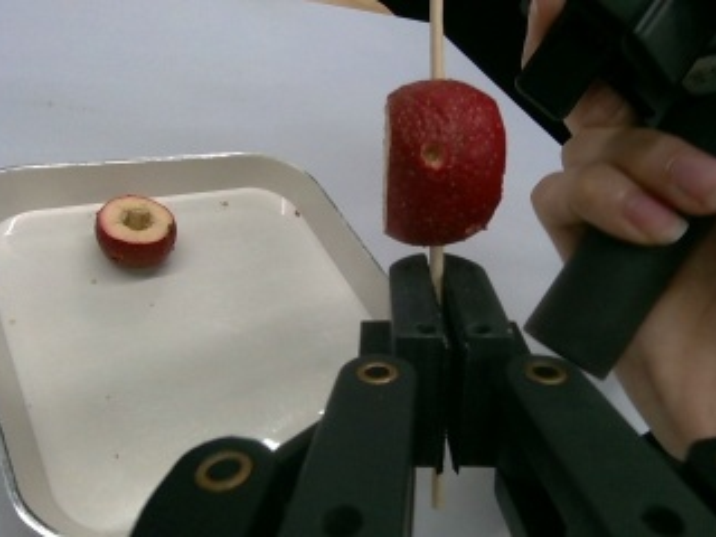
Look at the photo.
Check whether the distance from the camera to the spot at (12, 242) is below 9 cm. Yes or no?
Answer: No.
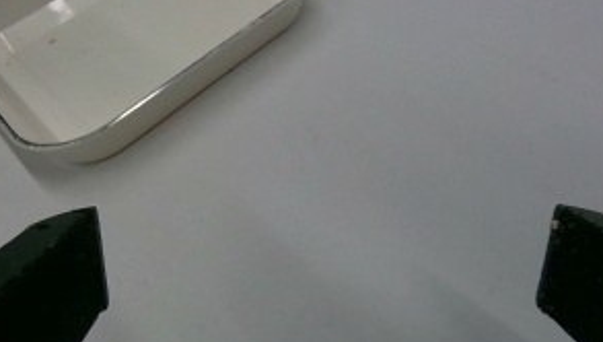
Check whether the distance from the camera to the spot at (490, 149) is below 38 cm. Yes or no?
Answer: Yes.
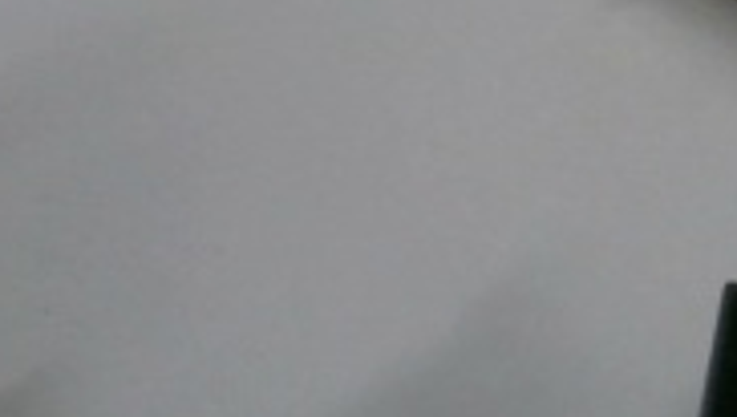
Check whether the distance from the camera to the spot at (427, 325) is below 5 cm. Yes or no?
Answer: No.
